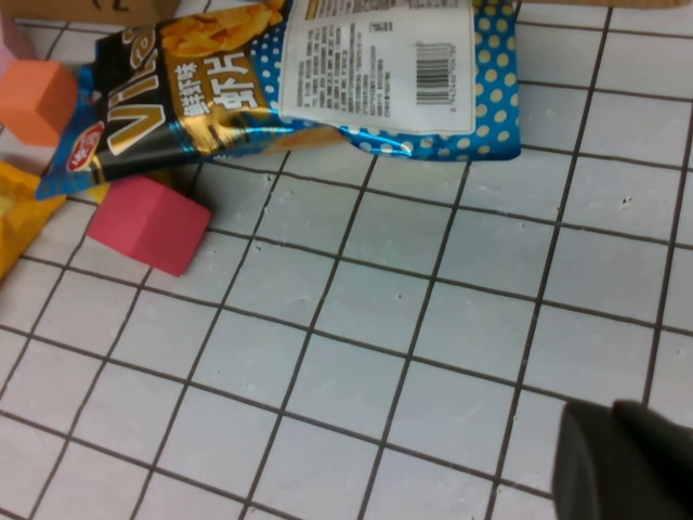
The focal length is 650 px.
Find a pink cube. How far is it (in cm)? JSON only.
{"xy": [145, 221], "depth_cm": 29.4}
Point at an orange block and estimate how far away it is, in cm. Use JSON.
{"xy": [37, 89], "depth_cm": 35.6}
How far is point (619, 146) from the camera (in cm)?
31.0
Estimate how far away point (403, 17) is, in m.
0.307
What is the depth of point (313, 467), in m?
0.274
